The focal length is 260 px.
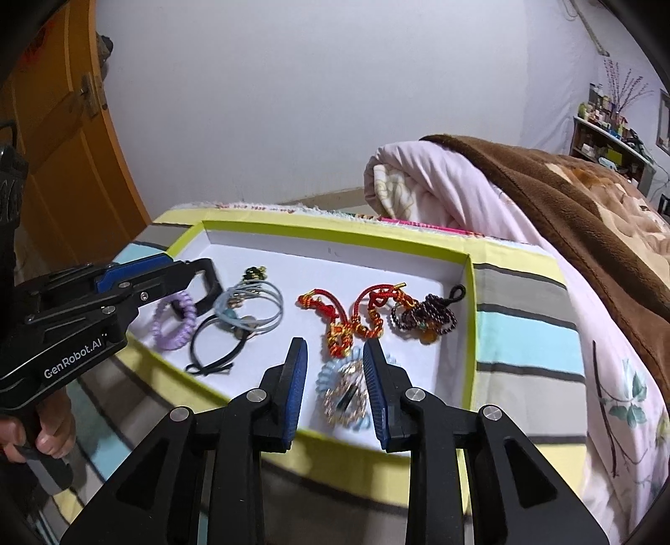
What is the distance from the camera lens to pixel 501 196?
337 mm

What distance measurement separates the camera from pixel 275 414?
0.237 ft

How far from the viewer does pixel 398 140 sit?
1.083m

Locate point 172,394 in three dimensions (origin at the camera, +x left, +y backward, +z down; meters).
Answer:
(0.122, -0.154, 0.086)

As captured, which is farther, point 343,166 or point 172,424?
point 343,166

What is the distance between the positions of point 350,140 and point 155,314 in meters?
1.126

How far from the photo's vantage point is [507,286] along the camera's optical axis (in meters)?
0.190

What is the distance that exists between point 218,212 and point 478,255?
334 mm

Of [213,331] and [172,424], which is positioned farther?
[213,331]

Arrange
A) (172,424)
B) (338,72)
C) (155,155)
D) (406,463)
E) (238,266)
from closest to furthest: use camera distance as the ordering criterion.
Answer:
(172,424) < (406,463) < (238,266) < (338,72) < (155,155)

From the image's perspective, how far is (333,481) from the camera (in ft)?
0.371

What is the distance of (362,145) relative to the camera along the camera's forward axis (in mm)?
1084

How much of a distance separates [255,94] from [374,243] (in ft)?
3.396

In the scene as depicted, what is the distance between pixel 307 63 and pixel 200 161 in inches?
25.33

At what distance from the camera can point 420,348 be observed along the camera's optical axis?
0.546ft

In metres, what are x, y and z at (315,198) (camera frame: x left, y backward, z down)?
(0.086, -1.215, -0.407)

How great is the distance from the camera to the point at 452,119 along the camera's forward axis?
1021mm
